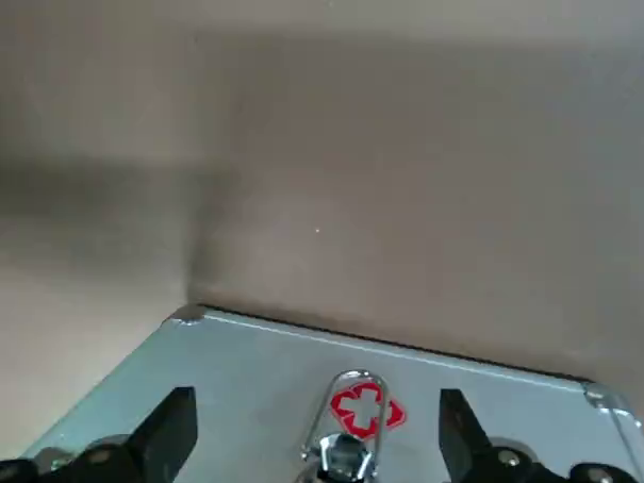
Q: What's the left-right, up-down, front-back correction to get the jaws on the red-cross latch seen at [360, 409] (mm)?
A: Right by 16 mm, down by 19 mm, forward by 26 mm.
